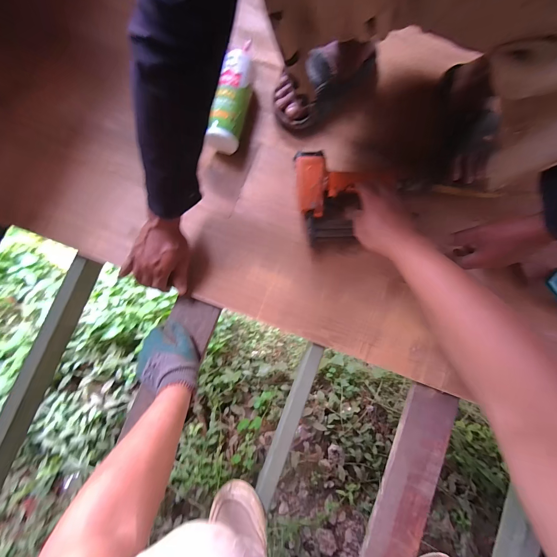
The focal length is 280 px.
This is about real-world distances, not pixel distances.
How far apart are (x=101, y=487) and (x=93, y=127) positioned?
0.636 m

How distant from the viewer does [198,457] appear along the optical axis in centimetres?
129.4

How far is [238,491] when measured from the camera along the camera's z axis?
48.4cm

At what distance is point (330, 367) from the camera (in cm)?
164.0

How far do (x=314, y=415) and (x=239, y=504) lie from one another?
1122mm

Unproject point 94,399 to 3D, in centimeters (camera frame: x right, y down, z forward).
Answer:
(-83.3, 54.9, 125.9)

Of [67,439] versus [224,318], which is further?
[224,318]

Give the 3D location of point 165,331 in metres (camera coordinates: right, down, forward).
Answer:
(-0.214, 0.101, 0.528)

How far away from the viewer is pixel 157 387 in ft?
1.581

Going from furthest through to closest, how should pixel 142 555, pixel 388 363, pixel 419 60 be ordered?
pixel 419 60 > pixel 388 363 > pixel 142 555

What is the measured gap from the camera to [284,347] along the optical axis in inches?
70.34

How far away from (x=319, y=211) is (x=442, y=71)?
39.5 centimetres

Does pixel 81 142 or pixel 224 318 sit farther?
pixel 224 318

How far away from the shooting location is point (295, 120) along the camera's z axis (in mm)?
558

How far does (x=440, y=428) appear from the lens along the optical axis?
520 millimetres

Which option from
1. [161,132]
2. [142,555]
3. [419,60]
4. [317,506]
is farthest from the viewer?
[317,506]

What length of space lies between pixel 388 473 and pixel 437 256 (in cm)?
42.5

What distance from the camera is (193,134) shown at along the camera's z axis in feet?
1.286

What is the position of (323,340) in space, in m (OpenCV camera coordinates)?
(0.086, 0.120, 0.536)

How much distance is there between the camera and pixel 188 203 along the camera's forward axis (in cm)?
46.2

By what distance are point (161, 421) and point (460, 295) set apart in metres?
0.410

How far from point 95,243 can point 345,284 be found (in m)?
0.502

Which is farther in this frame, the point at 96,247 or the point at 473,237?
the point at 96,247
